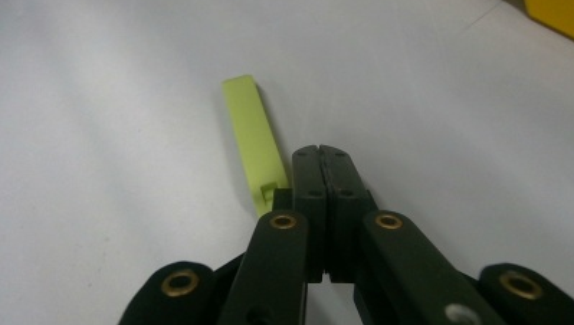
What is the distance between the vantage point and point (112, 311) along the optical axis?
10.0 centimetres

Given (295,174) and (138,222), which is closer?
(295,174)

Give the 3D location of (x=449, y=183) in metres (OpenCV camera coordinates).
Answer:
(0.059, 0.008, 0.112)

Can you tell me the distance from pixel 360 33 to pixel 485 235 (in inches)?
4.01

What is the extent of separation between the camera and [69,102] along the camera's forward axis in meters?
0.142

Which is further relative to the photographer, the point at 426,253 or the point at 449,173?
the point at 449,173

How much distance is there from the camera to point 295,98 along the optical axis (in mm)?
134

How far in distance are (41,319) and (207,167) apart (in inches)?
2.81

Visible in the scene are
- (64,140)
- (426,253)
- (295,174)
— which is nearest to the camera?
(426,253)

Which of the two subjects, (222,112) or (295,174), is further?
(222,112)

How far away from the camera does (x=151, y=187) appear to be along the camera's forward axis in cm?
12.0

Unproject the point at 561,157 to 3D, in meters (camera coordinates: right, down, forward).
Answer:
(0.101, -0.002, 0.112)

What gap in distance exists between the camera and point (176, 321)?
4.9 centimetres

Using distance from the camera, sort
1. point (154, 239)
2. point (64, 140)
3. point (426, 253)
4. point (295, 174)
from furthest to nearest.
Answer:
1. point (64, 140)
2. point (154, 239)
3. point (295, 174)
4. point (426, 253)

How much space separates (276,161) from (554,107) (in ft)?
0.376

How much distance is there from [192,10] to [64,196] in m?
0.108

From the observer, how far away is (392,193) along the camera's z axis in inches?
4.40

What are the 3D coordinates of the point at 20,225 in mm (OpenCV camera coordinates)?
(-98, 23, 116)

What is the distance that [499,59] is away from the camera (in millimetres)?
135

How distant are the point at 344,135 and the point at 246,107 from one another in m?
0.040

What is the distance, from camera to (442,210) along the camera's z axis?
107 mm

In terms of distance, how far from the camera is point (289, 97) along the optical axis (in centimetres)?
13.4

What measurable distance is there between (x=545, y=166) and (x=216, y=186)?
0.121 metres
